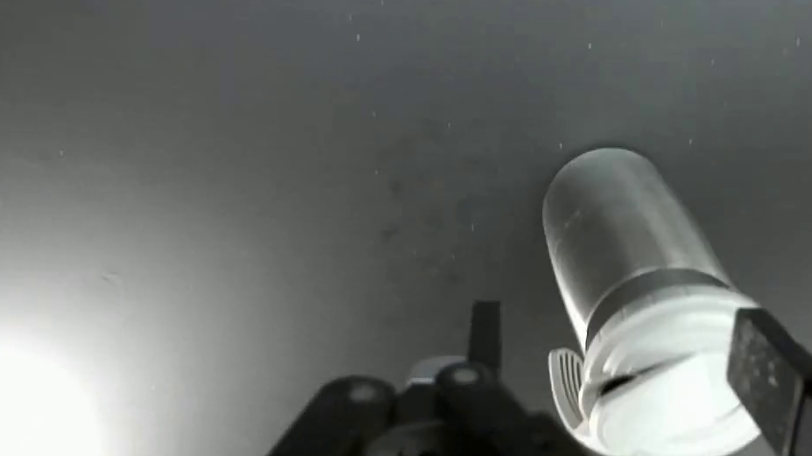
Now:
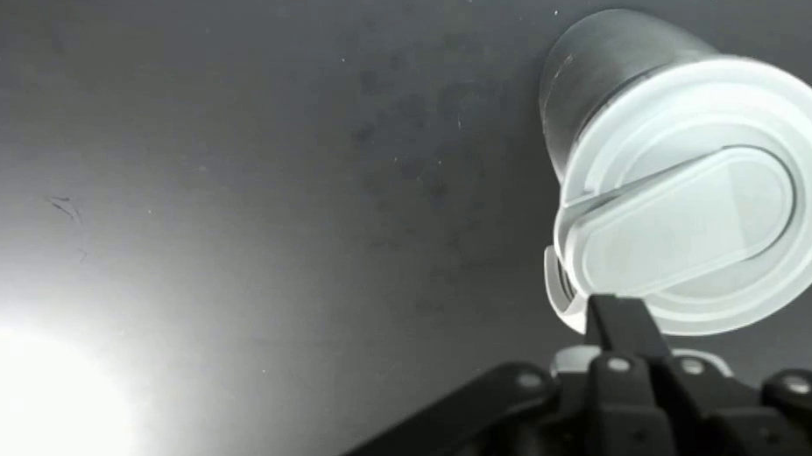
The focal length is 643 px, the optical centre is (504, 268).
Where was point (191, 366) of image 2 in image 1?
[216, 419]
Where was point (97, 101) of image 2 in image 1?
[154, 195]
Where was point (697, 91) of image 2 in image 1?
[687, 315]
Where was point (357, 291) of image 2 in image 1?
[373, 360]
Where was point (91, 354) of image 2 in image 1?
[124, 406]
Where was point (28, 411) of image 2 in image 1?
[58, 455]
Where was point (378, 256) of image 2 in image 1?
[394, 332]
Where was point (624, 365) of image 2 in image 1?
on the gripper
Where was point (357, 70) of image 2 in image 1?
[388, 181]
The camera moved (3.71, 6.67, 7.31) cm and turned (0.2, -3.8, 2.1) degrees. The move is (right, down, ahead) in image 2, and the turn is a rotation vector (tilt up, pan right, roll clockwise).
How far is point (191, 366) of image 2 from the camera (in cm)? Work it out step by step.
In image 1: (216, 419)
Lens distortion: small
With the camera's turn undone = (216, 419) rotated by (-0.2, 3.8, -2.1) degrees = (271, 427)
Disparity in x = 271 - 191 = 80 px
Pixels from centre = 271 - 504 = -233 px
Depth = (focal length * move right - pixels from centre * move ahead) / disparity = (643 * 3.71 - (-233) * 7.31) / 80 = (2385.53 - (-1703.23)) / 80 = 4088.76 / 80 = 51.1 cm
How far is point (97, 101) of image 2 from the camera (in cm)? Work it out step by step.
In image 1: (154, 195)
Lens distortion: small
With the camera's turn undone = (154, 195) rotated by (-0.2, 3.8, -2.1) degrees = (205, 211)
Disparity in y = 211 - 101 = 110 px
Pixels from centre = 211 - 268 = -57 px
Depth = (focal length * move down - pixels from centre * move ahead) / disparity = (643 * 6.67 - (-57) * 7.31) / 110 = (4288.81 - (-416.67)) / 110 = 4705.48 / 110 = 42.8 cm
